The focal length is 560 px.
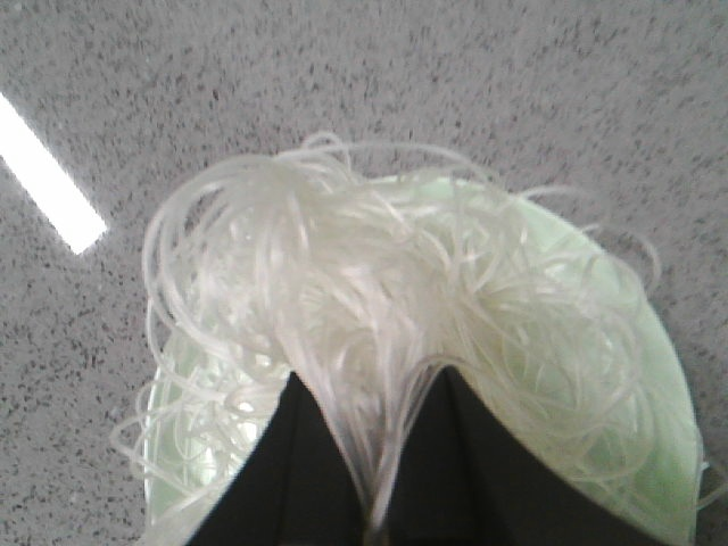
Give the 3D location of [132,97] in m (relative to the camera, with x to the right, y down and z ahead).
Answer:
(-0.116, -0.083, 0.287)

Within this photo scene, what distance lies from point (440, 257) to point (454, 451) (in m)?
0.098

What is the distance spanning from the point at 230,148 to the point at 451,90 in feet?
0.352

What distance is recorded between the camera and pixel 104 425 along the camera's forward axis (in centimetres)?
22.8

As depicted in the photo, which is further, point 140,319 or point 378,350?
point 140,319

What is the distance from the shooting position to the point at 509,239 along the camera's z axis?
0.205 metres

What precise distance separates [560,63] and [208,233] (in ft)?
0.579

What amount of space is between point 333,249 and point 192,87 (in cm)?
16.4

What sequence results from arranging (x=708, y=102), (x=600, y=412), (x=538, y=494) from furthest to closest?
(x=708, y=102) > (x=600, y=412) > (x=538, y=494)

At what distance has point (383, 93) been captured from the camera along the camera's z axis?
266 mm

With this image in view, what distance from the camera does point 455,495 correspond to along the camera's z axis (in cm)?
8.0

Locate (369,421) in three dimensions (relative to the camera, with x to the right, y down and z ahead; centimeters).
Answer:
(0.2, 3.1, 10.8)

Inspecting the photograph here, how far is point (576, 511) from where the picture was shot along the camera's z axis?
0.068 meters

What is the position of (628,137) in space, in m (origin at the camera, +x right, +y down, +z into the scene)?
(0.113, -0.052, 0.239)

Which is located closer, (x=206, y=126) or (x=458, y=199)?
(x=458, y=199)

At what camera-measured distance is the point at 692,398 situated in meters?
0.196

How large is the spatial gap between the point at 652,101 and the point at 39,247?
283 mm

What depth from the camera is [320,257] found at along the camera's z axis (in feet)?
0.543

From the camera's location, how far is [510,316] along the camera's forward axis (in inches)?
7.86

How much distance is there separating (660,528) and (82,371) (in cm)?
22.2

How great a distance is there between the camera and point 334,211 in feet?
0.616

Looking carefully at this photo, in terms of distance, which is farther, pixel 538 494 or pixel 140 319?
pixel 140 319

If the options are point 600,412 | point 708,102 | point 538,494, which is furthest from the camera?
point 708,102
